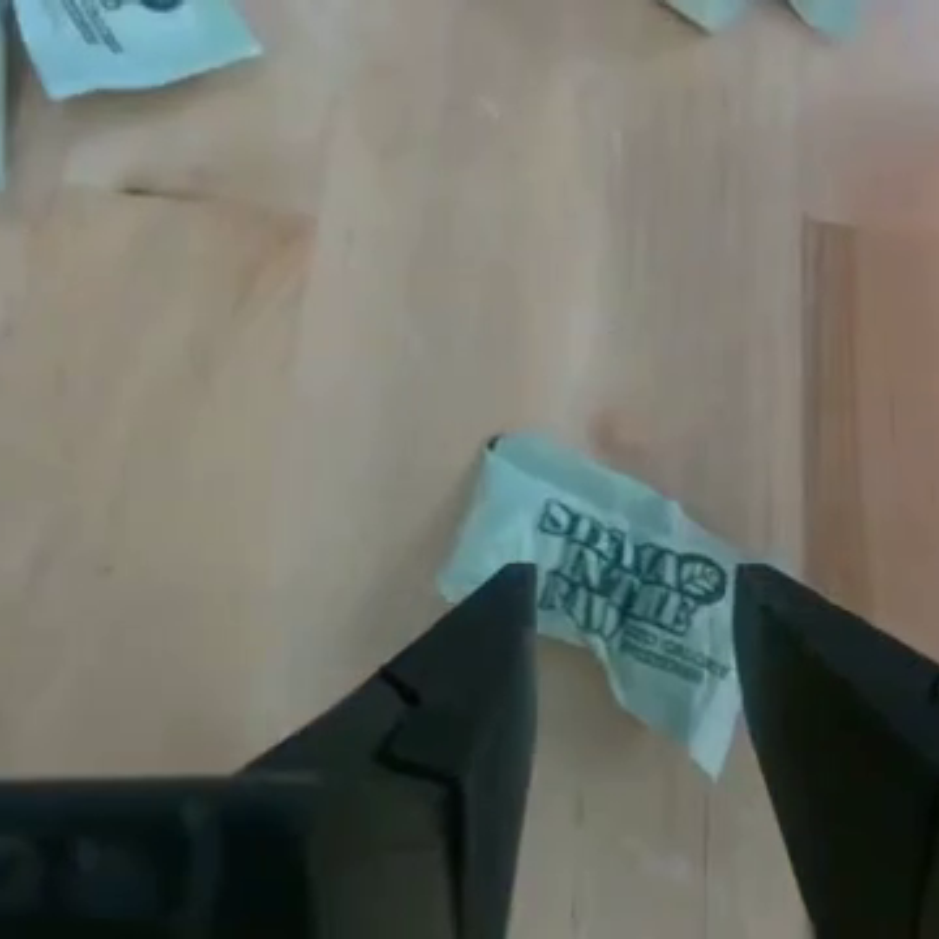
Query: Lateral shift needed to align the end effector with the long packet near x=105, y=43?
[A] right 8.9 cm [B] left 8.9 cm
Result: [B]
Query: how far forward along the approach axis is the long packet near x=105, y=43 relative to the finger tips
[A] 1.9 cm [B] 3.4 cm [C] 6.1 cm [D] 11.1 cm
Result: [C]
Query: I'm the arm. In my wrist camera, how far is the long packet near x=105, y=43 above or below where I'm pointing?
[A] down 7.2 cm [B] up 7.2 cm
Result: [B]
